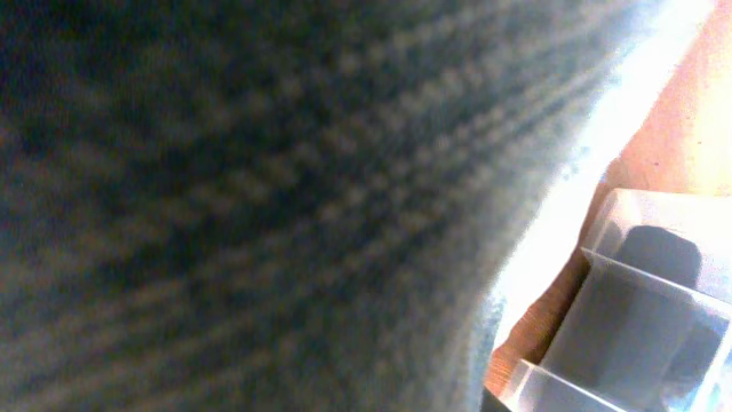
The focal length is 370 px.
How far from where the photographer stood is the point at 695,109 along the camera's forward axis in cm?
38.9

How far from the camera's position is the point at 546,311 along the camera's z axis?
0.948 feet

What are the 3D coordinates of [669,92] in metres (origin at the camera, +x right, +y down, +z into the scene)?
(0.273, -0.104, 0.332)

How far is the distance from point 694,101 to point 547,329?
0.970ft

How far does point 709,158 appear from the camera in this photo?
1.529 feet

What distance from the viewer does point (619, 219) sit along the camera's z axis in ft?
1.019

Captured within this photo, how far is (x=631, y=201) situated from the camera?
0.319m

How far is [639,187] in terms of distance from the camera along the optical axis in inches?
13.60

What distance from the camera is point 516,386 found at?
0.278 m

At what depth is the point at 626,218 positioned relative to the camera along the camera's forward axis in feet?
1.026

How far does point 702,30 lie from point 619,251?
9.00 inches

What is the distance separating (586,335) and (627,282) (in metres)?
0.053

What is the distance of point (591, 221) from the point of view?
11.82 inches

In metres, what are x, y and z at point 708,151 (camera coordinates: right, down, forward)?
(0.426, -0.069, 0.459)

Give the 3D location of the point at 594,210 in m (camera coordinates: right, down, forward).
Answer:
(0.183, 0.002, 0.299)
